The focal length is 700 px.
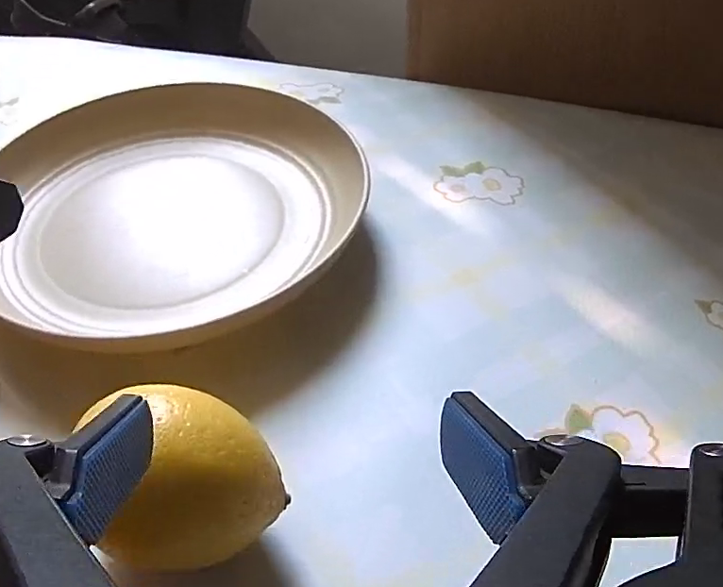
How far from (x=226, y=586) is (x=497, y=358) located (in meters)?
0.132

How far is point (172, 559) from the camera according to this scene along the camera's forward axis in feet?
0.585

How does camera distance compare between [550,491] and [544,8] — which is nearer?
[550,491]

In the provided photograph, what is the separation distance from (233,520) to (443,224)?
0.190 meters

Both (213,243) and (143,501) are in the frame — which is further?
(213,243)

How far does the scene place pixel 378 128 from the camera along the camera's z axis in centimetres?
39.6

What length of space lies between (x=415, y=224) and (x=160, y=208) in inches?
4.82

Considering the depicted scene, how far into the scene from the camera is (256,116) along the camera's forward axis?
0.366 metres

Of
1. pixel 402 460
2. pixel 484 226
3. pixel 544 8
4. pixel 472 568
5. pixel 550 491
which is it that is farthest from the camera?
pixel 544 8

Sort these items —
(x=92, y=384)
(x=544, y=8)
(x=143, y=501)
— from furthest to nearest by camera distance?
(x=544, y=8)
(x=92, y=384)
(x=143, y=501)

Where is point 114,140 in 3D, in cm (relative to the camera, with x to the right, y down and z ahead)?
(-13.6, -8.4, 36.7)

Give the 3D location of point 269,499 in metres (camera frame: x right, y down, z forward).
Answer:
(-0.025, 0.057, 0.189)

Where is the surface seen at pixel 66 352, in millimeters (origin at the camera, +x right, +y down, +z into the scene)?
(-118, 25, 268)

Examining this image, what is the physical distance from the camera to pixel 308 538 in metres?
0.213

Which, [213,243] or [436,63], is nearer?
[213,243]

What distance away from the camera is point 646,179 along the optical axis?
14.22 inches

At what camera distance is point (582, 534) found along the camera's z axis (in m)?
0.075

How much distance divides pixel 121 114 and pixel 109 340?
0.585ft

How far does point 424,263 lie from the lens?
0.310 m

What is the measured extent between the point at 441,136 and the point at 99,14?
1.530 ft

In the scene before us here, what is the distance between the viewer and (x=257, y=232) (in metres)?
0.317

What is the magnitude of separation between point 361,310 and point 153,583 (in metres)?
0.138

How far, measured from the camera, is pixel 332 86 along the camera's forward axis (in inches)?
17.17
